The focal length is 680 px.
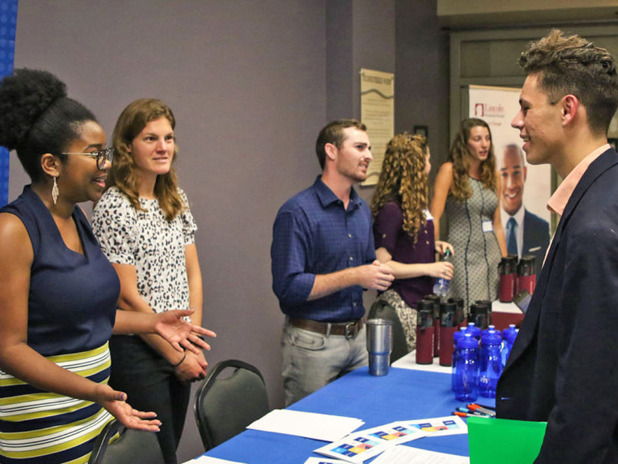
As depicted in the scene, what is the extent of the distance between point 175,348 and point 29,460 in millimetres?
547

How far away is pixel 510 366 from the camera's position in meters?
1.40

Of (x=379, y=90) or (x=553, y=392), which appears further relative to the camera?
(x=379, y=90)

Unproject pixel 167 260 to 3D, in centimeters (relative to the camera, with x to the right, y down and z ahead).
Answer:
(-56, 11, 272)

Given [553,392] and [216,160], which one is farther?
[216,160]

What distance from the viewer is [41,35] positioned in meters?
2.76

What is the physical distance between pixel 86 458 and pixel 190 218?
115 cm

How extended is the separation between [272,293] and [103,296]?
2543mm

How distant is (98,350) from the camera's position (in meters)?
2.12

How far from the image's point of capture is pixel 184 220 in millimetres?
2895

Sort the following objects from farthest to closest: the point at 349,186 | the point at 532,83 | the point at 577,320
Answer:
the point at 349,186
the point at 532,83
the point at 577,320

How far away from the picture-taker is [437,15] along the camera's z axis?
20.7 ft

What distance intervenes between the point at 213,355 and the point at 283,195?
127cm

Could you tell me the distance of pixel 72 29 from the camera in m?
2.91

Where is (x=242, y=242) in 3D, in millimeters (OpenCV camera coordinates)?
(-406, 67, 4193)

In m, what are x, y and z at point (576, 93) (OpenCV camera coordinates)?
(0.55, -0.28, 1.39)

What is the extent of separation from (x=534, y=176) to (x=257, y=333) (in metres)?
3.44

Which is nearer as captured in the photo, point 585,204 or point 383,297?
point 585,204

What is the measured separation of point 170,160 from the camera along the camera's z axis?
2.79 metres

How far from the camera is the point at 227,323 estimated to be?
13.3ft

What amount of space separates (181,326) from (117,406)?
0.46 metres

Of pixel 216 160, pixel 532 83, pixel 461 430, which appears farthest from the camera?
pixel 216 160

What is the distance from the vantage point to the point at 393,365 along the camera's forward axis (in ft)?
9.34
